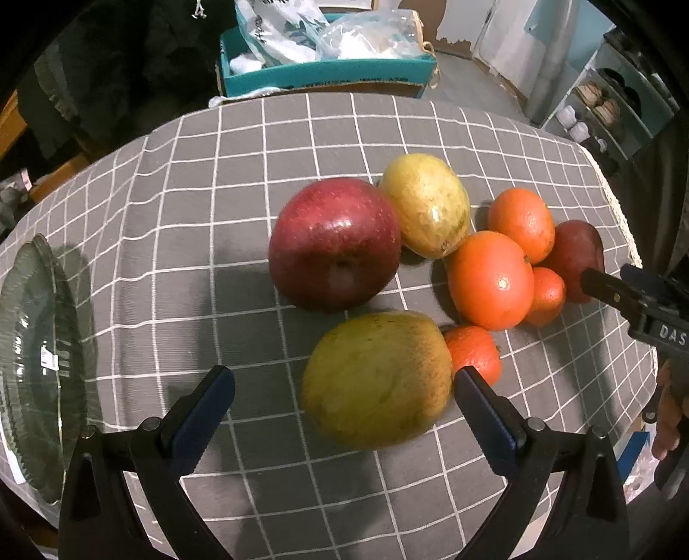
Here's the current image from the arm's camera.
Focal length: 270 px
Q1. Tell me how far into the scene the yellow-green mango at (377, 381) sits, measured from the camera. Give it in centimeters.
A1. Somewhere near 9.5 cm.

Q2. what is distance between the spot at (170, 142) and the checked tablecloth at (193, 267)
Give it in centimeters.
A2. Roughly 13.1 cm.

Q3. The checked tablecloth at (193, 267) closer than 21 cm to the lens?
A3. Yes

